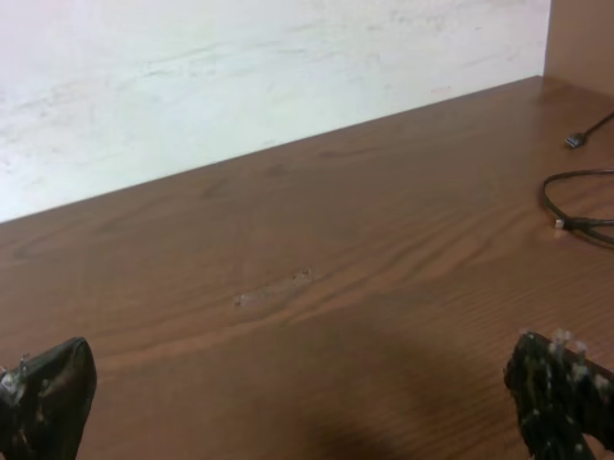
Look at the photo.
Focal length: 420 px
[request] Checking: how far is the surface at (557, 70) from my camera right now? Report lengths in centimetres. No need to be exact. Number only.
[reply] 65
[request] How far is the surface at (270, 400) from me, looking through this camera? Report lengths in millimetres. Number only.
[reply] 278
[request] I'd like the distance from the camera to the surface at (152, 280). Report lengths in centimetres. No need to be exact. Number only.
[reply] 41
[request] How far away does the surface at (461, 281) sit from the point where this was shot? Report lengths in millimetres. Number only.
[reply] 337
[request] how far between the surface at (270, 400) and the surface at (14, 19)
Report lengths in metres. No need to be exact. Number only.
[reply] 0.51
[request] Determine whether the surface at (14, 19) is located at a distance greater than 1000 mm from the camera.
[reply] no
